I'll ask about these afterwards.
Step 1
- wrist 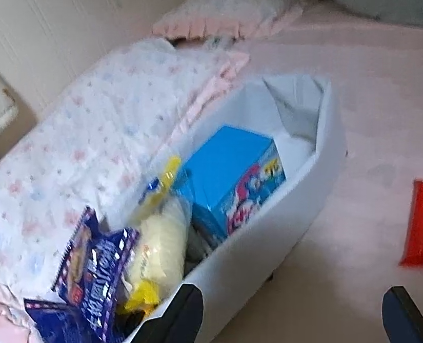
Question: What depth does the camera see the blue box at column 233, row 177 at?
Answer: approx. 23.8 cm

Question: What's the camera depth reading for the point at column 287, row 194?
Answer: approx. 20.9 cm

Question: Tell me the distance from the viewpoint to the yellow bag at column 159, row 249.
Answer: approx. 19.6 cm

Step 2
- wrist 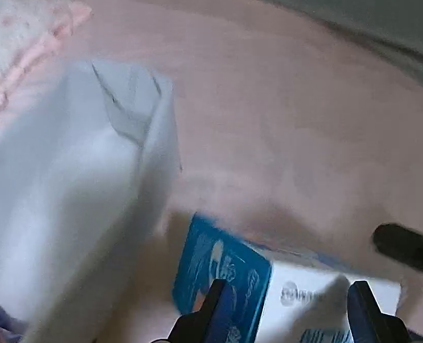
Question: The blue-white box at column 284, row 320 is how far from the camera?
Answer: approx. 10.8 cm

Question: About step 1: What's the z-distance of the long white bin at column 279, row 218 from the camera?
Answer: approx. 21.6 cm

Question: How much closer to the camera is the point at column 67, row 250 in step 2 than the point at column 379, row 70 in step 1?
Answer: 17.1 cm

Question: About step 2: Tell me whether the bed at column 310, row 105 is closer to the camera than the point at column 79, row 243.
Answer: no

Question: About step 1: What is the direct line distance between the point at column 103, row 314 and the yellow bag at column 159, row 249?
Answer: approx. 6.3 cm

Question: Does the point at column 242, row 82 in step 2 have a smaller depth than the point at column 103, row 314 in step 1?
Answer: no

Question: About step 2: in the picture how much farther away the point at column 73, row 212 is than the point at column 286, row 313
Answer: approx. 17.2 cm

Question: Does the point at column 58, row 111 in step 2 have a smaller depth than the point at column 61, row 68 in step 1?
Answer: yes

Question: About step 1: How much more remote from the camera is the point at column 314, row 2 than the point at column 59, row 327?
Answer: approx. 61.5 cm

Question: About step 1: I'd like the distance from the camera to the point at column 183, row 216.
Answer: approx. 22.2 cm

